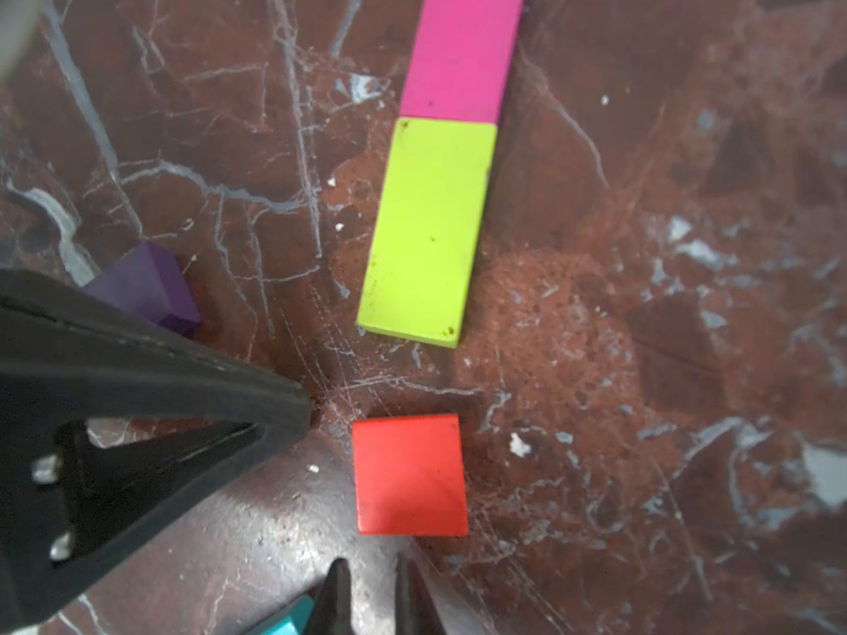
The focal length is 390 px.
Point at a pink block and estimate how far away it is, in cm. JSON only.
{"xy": [467, 27], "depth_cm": 11.5}
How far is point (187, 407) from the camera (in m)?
0.095
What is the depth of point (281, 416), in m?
0.115
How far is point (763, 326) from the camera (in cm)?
10.5
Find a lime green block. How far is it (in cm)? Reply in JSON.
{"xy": [428, 224], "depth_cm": 11.3}
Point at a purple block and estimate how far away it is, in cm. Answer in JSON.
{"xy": [140, 285], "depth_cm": 13.4}
